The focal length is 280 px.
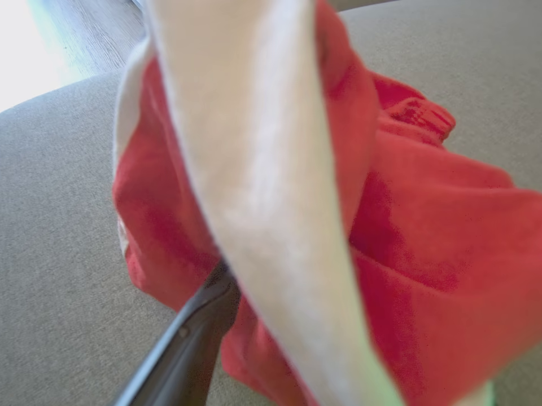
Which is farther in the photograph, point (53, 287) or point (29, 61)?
point (29, 61)

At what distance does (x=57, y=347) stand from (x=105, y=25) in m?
1.406

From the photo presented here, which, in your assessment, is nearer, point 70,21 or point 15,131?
point 15,131

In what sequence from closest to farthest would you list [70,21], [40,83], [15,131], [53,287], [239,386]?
[239,386]
[53,287]
[15,131]
[40,83]
[70,21]

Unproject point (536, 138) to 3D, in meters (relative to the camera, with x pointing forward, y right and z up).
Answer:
(0.193, 0.205, 0.050)

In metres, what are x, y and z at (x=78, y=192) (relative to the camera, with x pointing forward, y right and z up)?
(0.197, -0.126, 0.007)

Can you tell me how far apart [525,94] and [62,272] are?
1.225 ft

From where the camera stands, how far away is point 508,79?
23.8 cm

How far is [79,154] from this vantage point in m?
0.219

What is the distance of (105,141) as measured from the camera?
224mm

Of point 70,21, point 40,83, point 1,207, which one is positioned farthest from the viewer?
point 70,21

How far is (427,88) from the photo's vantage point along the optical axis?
0.231 metres

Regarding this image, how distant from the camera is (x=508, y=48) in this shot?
0.272 m

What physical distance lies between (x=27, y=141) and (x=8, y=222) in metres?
0.080

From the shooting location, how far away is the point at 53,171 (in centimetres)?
21.3

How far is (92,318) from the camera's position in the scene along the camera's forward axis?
147 mm

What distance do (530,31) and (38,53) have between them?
141.7cm

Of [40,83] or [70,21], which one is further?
[70,21]

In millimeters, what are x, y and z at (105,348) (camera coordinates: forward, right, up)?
(139, -77, -68)

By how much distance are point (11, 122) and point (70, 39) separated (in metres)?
1.144

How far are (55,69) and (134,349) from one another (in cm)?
119.7

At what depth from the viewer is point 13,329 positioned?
0.153 metres

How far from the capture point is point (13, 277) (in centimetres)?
17.1
